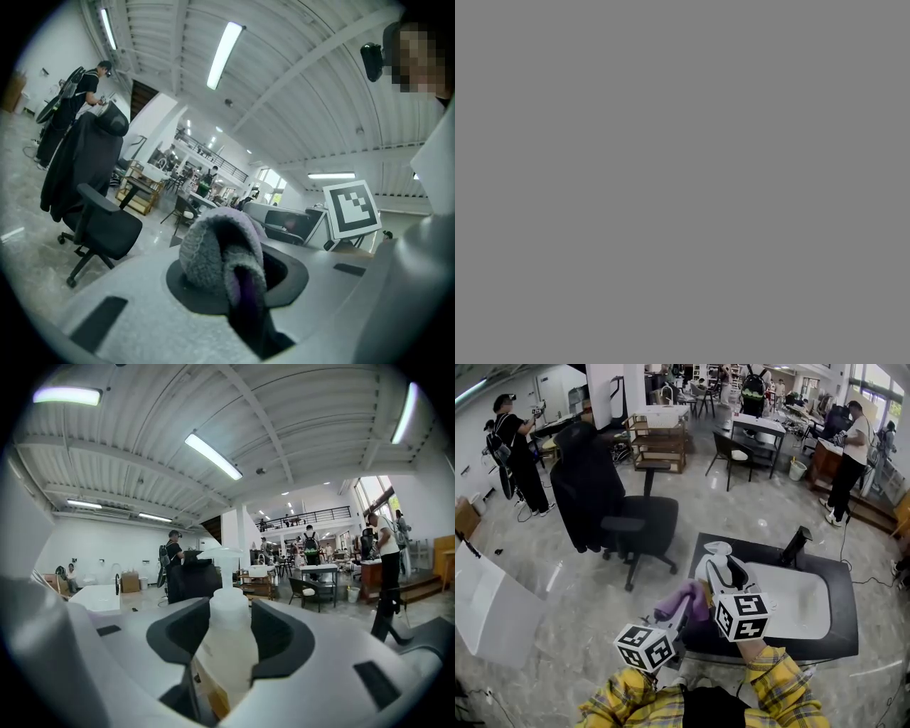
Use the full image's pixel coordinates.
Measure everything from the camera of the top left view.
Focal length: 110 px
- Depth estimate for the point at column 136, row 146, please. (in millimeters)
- The depth is 2302 millimeters.
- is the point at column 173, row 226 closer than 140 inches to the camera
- yes
